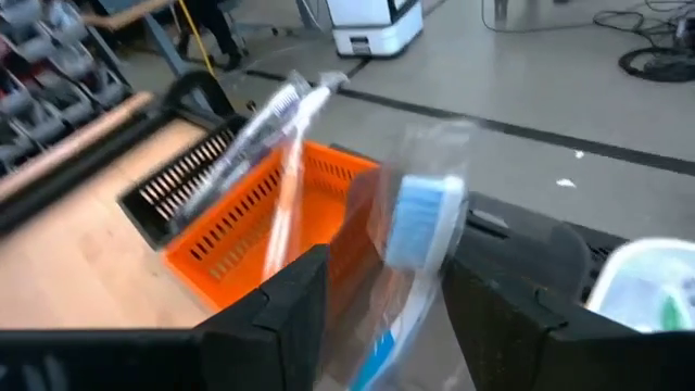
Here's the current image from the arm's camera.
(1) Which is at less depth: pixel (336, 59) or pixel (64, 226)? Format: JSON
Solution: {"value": "pixel (64, 226)"}
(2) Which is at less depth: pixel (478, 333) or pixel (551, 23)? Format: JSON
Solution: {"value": "pixel (478, 333)"}
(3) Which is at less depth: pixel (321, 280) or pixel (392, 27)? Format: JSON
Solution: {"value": "pixel (321, 280)"}
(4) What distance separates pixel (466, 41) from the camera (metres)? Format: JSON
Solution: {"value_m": 2.23}
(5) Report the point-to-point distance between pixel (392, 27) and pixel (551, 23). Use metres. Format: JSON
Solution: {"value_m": 0.96}
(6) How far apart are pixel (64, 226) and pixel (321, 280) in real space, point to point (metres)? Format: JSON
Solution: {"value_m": 0.49}
